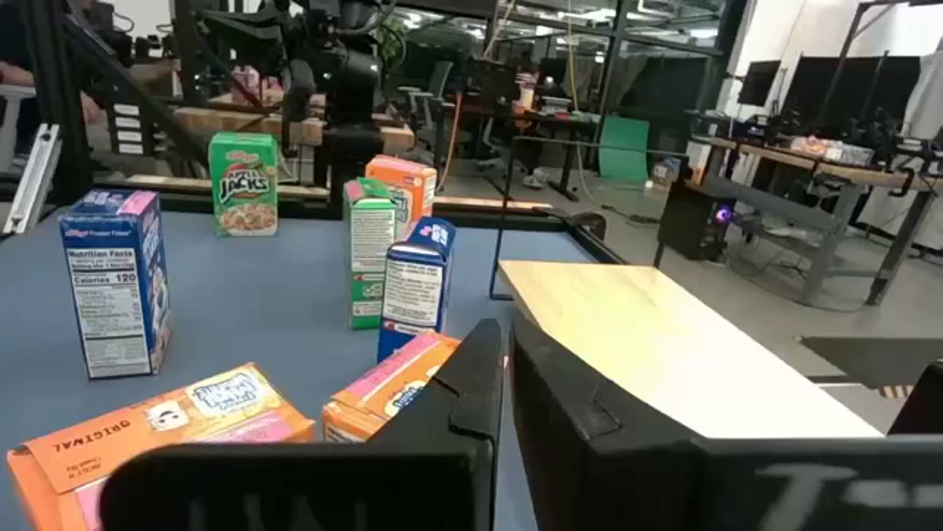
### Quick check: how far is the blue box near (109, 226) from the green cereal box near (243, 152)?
30.4 centimeters

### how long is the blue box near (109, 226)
13.4 centimeters

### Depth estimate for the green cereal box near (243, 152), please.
58.2 centimeters

